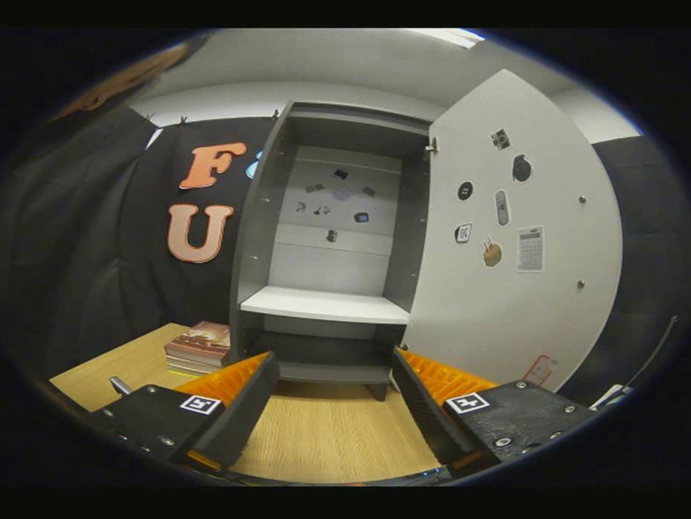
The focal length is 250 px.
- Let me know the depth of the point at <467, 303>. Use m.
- Approximately 0.313 m.
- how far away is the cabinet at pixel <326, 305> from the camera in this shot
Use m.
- Approximately 0.568 m.
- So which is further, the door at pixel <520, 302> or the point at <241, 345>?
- The point at <241, 345>.
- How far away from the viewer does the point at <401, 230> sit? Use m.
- Approximately 0.699 m.
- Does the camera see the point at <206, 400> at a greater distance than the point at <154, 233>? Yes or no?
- No.
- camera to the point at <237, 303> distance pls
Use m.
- Approximately 0.425 m.
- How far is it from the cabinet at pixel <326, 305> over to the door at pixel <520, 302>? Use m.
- Approximately 0.439 m.
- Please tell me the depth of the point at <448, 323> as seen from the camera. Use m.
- Approximately 0.351 m.
